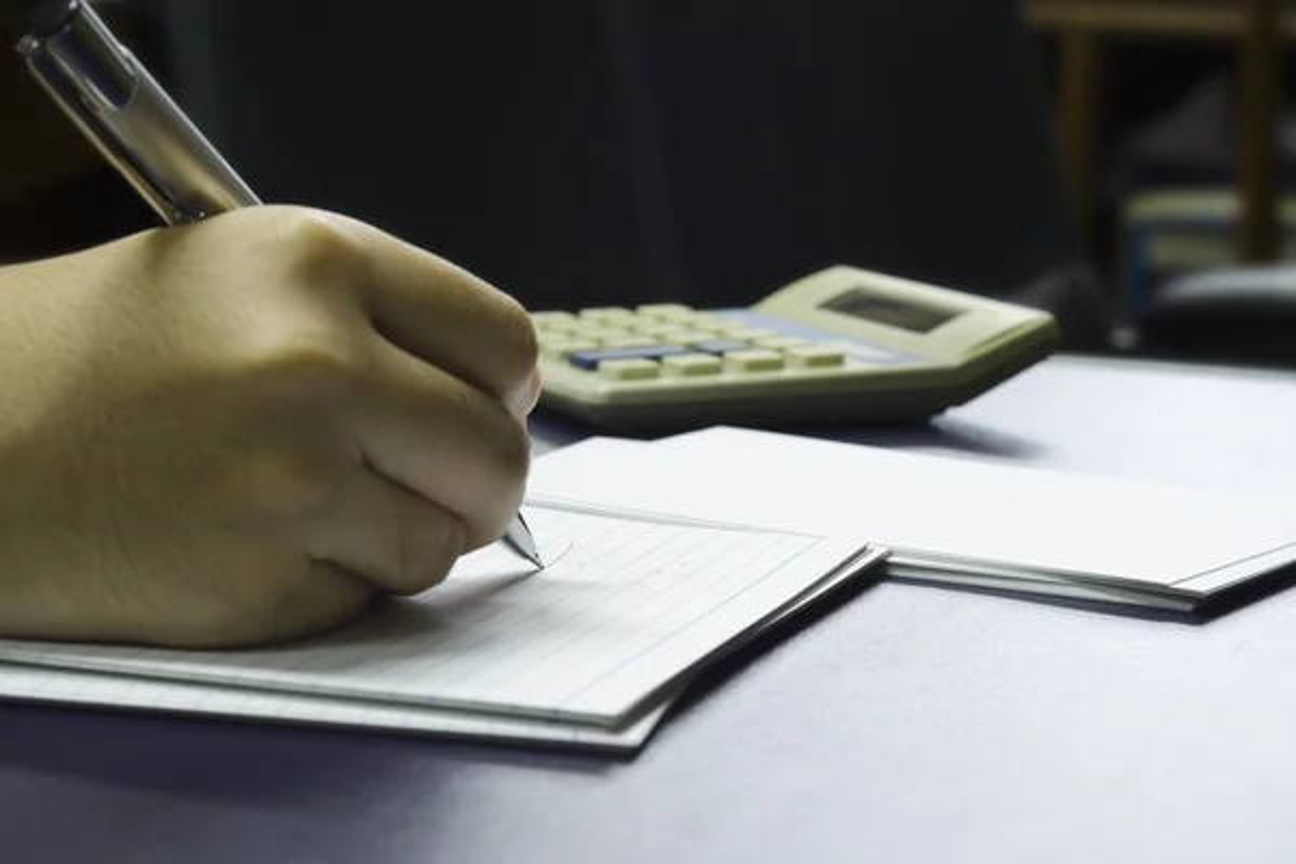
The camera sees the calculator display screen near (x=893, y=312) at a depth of 79.6 centimetres.
